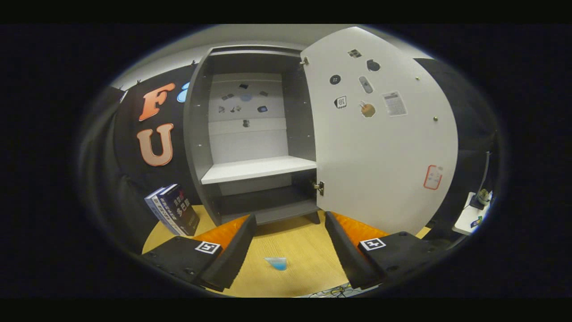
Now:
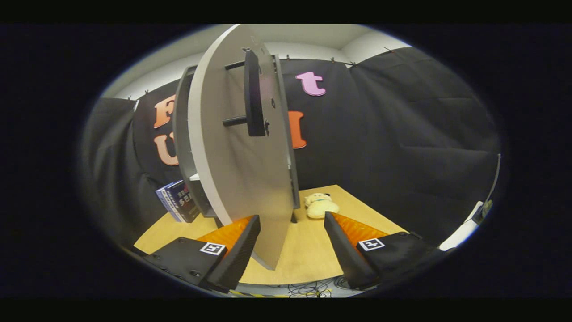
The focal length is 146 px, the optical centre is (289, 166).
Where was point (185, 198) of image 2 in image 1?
[182, 206]
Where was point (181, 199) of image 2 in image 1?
[178, 208]
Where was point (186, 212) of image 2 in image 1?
[186, 224]
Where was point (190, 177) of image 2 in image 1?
[202, 179]
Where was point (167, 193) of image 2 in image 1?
[160, 202]
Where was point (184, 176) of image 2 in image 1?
[195, 178]
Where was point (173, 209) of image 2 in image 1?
[169, 221]
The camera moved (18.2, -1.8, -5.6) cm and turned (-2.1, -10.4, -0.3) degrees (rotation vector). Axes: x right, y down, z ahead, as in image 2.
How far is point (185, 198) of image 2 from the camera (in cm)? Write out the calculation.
Same point in image 1: (182, 206)
Lens distortion: too large to triangulate
Estimated depth ≈ 59.7 cm
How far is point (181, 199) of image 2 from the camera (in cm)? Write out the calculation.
Same point in image 1: (178, 208)
Lens distortion: too large to triangulate
Estimated depth ≈ 56.1 cm
